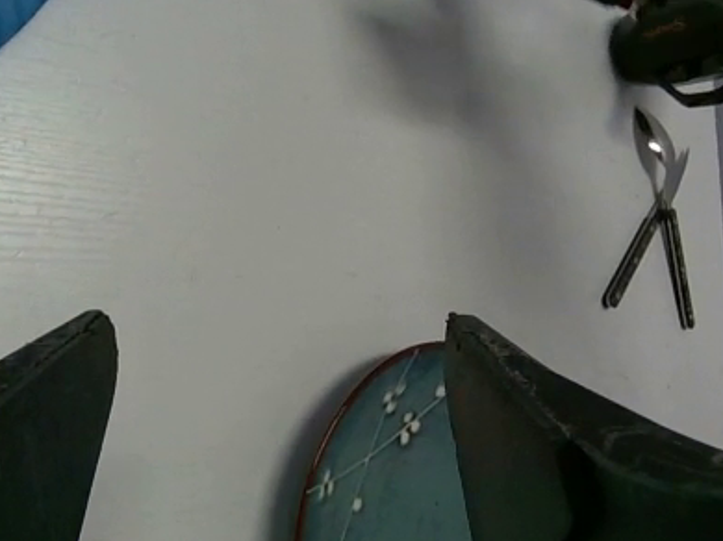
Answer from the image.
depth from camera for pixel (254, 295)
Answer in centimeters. 36.5 cm
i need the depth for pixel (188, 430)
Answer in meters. 0.334 m
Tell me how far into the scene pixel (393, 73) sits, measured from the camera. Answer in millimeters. 446 mm
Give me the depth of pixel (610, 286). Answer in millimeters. 615 mm
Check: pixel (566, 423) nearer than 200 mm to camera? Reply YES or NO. YES
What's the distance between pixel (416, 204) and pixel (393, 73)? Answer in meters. 0.082 m
